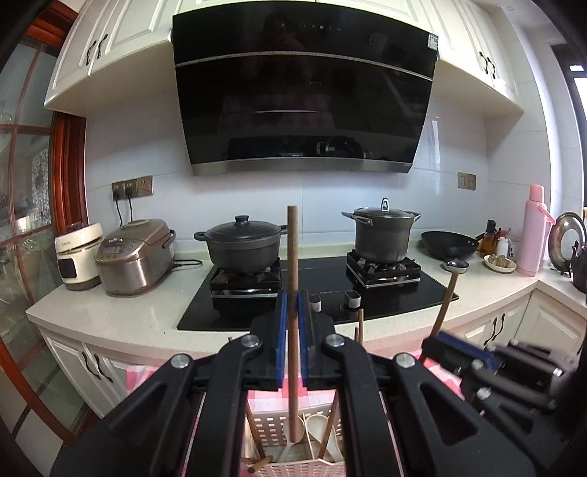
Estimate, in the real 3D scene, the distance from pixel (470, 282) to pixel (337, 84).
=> around 32.7 inches
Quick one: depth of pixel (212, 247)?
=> around 24.7 inches
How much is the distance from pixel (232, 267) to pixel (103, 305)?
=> around 19.4 inches
